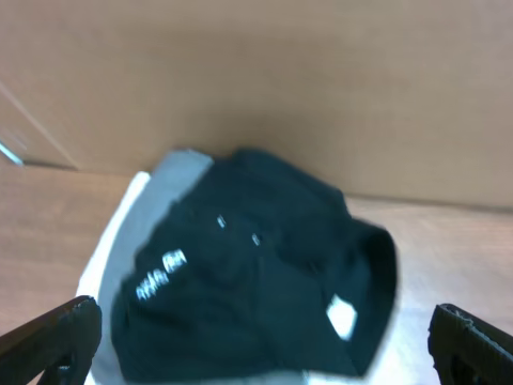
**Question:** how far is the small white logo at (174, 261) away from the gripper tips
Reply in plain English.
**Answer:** About 255 millimetres.

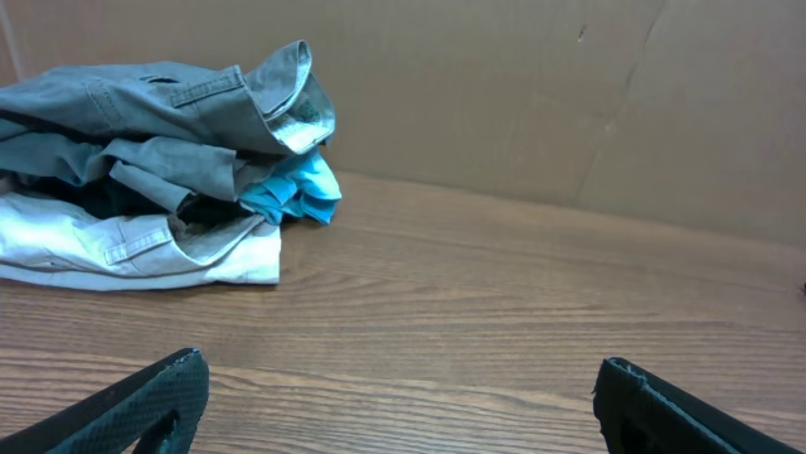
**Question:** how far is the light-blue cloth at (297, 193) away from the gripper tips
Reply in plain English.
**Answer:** About 371 millimetres.

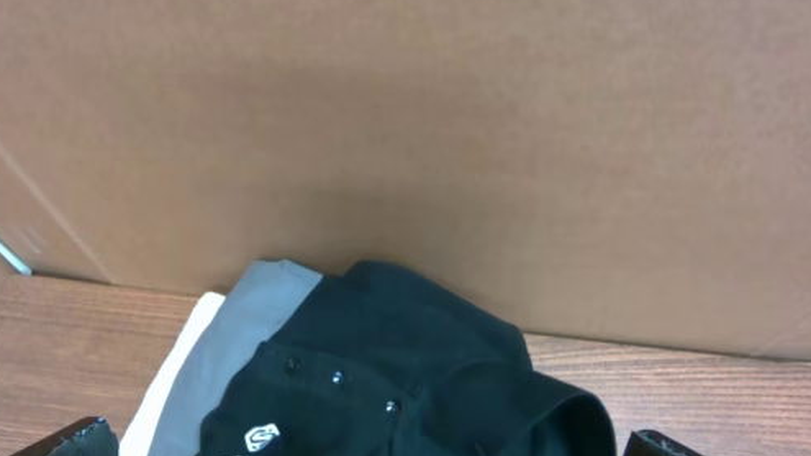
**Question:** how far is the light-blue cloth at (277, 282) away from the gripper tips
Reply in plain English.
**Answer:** About 359 millimetres.

